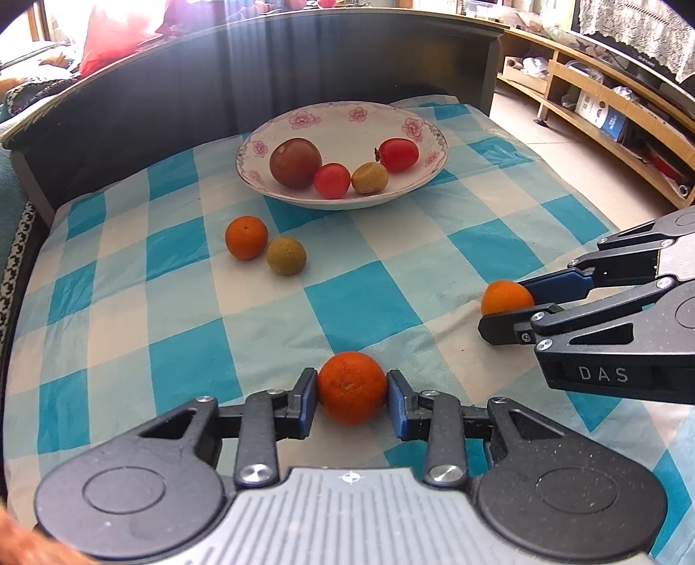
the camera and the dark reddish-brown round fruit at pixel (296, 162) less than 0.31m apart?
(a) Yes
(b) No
a

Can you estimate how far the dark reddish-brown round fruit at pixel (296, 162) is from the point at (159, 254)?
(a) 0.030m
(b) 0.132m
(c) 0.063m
b

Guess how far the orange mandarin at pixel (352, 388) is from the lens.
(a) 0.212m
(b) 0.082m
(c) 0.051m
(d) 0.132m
d

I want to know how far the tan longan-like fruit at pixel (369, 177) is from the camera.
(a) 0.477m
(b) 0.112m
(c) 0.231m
c

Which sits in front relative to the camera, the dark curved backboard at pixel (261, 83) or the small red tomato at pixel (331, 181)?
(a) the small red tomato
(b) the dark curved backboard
a

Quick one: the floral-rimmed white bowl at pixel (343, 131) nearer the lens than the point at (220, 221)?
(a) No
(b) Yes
a

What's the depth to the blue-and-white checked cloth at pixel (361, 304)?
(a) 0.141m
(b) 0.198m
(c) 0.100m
b

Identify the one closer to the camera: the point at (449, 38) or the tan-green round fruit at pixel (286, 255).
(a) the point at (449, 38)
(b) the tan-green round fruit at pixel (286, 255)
b

